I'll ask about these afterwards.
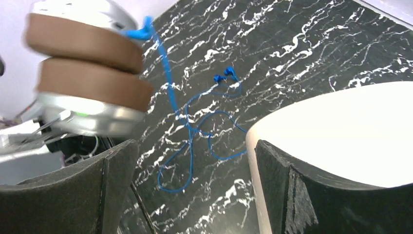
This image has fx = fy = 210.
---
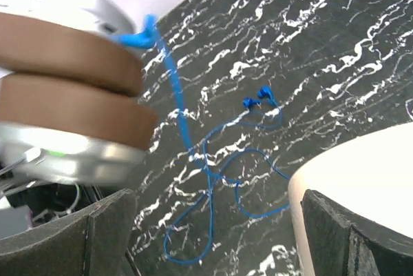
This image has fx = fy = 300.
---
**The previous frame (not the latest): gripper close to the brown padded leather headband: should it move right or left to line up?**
left

